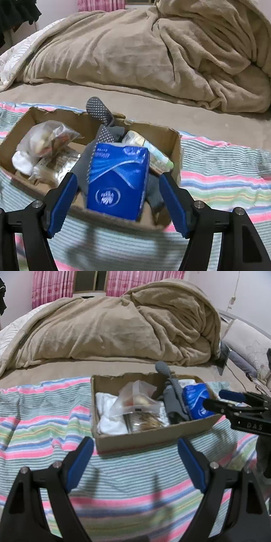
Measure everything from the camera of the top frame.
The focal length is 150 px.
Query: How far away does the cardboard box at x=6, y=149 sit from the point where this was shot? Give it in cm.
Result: 17.2 centimetres
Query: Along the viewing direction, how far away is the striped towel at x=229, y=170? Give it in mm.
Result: 229 millimetres
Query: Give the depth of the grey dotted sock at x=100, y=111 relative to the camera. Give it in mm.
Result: 185 millimetres
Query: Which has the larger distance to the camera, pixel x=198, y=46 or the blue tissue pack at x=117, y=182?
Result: pixel x=198, y=46
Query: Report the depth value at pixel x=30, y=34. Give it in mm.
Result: 1165 millimetres
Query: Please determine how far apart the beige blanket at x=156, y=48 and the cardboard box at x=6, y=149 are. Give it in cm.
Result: 40.1 centimetres
